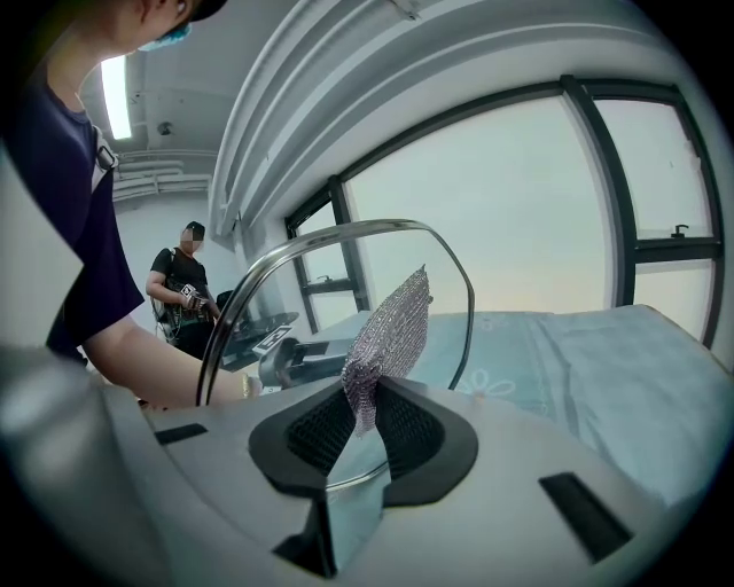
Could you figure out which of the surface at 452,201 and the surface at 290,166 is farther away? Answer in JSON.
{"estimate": "surface at 290,166"}

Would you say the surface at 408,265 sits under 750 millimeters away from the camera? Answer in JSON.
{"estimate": false}

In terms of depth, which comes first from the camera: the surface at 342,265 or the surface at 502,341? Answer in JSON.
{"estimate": "surface at 502,341"}

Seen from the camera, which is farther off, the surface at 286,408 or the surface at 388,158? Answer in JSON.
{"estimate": "surface at 388,158"}

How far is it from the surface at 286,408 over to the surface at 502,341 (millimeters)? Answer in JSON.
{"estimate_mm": 549}

